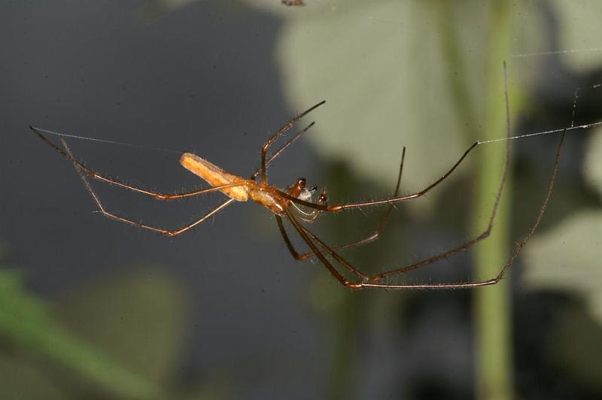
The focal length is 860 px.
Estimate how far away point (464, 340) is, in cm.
11.4
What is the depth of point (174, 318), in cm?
11.6
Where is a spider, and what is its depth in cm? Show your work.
Pixel: (305, 196)
Endpoints: (34, 128), (527, 237)
Apparent span = sqrt((527 - 34)^2 + (237 - 128)^2) = 505 px
Physical span ≈ 5.3 cm
Depth = focal length * physical span / apparent span = 860 * 5.3 / 505 = 9.0 cm
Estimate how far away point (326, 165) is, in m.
0.111
